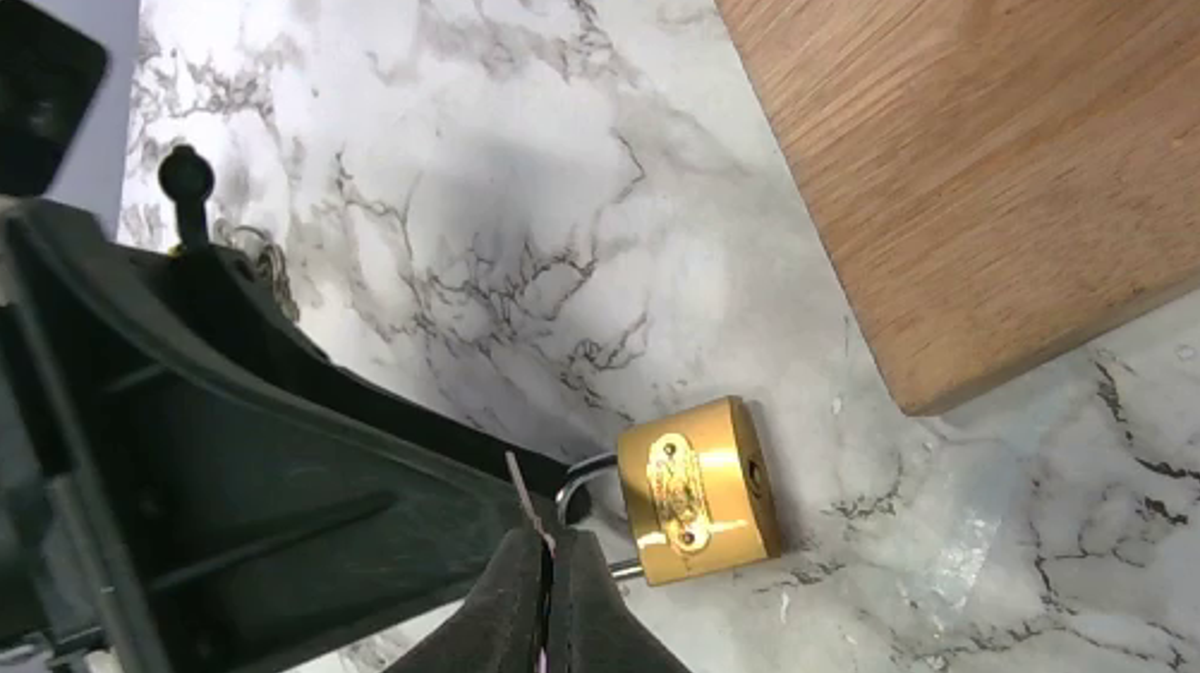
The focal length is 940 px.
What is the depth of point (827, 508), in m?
0.197
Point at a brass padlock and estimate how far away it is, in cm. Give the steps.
Pixel: (693, 465)
Opposite edges: (642, 427), (691, 575)
Size in the image = √((691 - 642)² + (575 - 427)²) = 156 px
Real size ≈ 3.5 cm
Depth = focal length · real size / size in the image = 940 · 3.5 / 156 = 21.1 cm
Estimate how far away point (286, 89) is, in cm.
37.4
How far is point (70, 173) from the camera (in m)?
0.557
